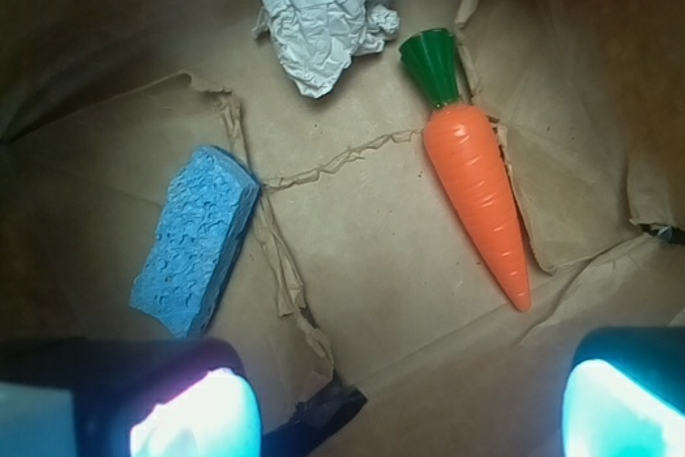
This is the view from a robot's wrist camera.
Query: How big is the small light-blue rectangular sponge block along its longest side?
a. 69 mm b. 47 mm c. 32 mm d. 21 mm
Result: a
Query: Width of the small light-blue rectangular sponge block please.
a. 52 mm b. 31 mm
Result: b
